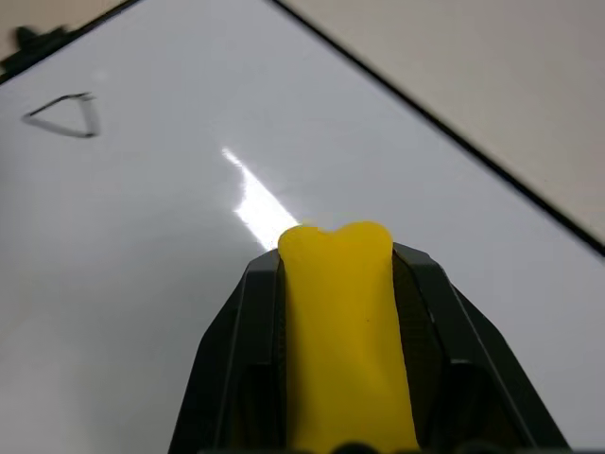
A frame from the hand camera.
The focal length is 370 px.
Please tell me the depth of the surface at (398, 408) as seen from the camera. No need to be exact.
It's about 7 cm away.
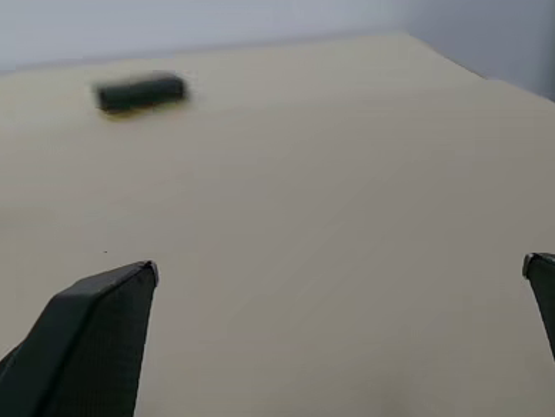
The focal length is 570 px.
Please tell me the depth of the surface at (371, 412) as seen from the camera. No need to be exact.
It's about 18 cm away.
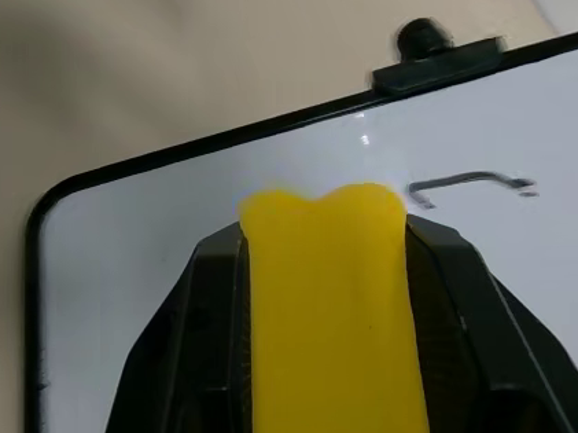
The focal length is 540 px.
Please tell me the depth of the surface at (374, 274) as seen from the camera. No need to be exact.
It's about 9 cm away.
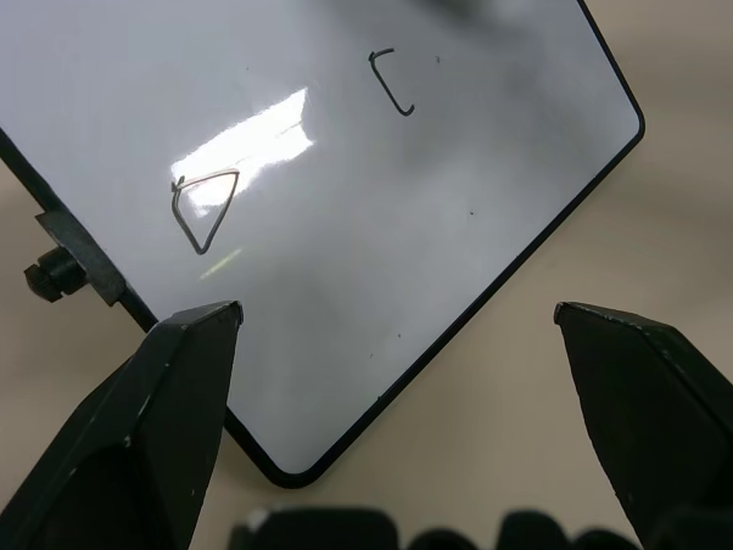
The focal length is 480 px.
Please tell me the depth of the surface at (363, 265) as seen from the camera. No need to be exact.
It's about 18 cm away.
